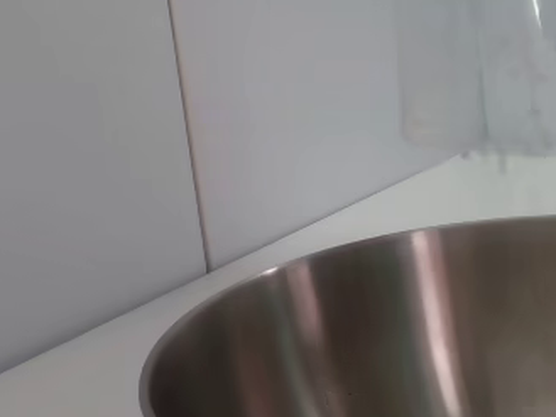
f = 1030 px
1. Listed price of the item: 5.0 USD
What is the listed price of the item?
5.0 USD
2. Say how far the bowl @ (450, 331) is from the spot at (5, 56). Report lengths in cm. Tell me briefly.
Just about 30.6 centimeters.
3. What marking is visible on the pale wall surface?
A thin, dark, nearly vertical seam divides the wall surface into two sections.
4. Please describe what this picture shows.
The picture shows a shiny metal bowl on a white surface beside a pale wall, with a blurry translucent object at the upper right.
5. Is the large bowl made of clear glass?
No, the large bowl appears to be made of shiny, silvery metal.
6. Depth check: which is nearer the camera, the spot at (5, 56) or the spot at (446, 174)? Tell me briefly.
The closer one is the spot at (5, 56).
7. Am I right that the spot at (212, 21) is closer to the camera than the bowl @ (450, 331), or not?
no
